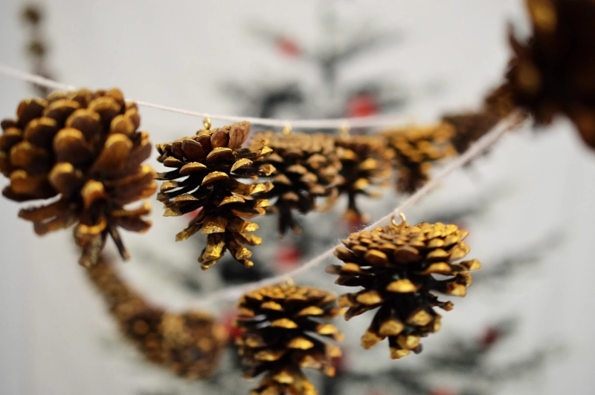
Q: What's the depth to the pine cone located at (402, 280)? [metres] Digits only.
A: 0.186
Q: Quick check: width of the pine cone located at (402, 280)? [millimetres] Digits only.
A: 57
